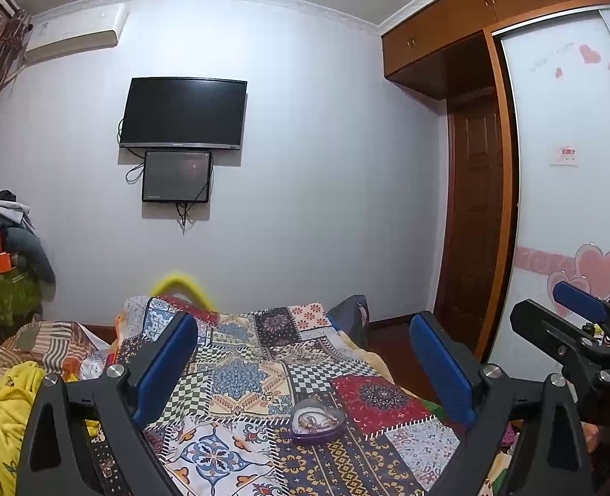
Which is nearest the camera out of the patchwork quilt @ (238, 461) and the point at (500, 330)?
[A] the point at (500, 330)
[B] the patchwork quilt @ (238, 461)
[B] the patchwork quilt @ (238, 461)

How far is the heart-shaped purple jewelry box @ (318, 421) from me, looking through this camera?
[A] 0.28 metres
[B] 0.41 metres
[B] 0.41 metres

Is it the TV @ (183, 113) or the point at (279, 344) that's closer to the camera?
[A] the TV @ (183, 113)
[B] the point at (279, 344)
[B] the point at (279, 344)

At what distance from the camera does the point at (133, 59) appear?
[A] 1.72 metres
[B] 1.14 metres
[B] 1.14 metres

Compared with the point at (321, 25), is the point at (450, 239) farther from the camera?
[A] Yes
[B] No
[A] Yes

How far away does the point at (407, 117) sit from the point where this was shot?
[A] 3.57 metres
[B] 1.92 metres
[B] 1.92 metres

How far does the point at (322, 281) lie from the point of view of this shot?
[A] 1.85 metres
[B] 3.12 metres
[A] 1.85 metres

